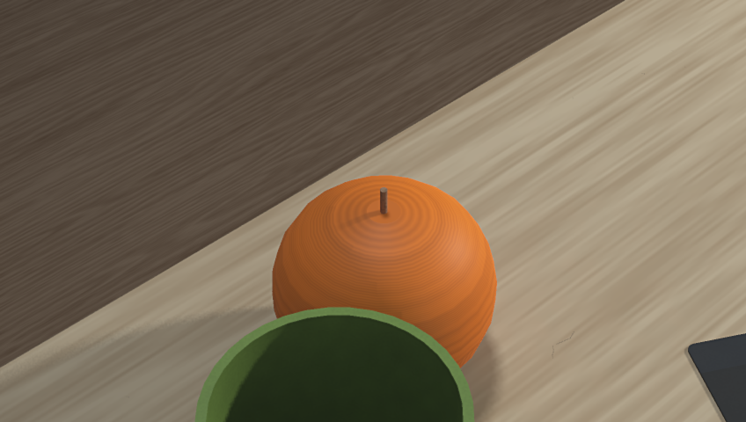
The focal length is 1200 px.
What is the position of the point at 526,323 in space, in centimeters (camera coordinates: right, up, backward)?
(6.0, -4.4, -47.4)

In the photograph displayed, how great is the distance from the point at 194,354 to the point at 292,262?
0.243ft

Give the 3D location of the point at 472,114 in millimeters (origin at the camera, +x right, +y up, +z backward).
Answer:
(47, 45, -567)

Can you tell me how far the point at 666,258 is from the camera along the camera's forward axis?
1.636 ft

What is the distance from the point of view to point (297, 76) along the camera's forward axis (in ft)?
6.043

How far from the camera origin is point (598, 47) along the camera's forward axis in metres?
0.603

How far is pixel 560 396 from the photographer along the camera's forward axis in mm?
448

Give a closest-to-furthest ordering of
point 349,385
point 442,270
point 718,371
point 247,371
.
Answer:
point 247,371 → point 349,385 → point 442,270 → point 718,371

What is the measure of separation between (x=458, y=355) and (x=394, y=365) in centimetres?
6.3

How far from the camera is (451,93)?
1.809 meters

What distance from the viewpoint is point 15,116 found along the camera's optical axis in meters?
1.780

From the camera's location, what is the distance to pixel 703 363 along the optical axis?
0.458m

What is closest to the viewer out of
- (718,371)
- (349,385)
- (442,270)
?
(349,385)

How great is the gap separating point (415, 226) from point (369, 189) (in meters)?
0.024

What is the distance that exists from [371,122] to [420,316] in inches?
53.99

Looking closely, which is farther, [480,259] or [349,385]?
[480,259]

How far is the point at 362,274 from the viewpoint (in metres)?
0.400

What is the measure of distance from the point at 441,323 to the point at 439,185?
0.137 metres

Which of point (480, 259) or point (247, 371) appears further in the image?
point (480, 259)

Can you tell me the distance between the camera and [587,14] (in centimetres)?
195.3

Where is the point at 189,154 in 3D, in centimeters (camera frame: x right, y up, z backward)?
(-26.1, 8.1, -171.5)

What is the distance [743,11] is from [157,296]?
341 mm
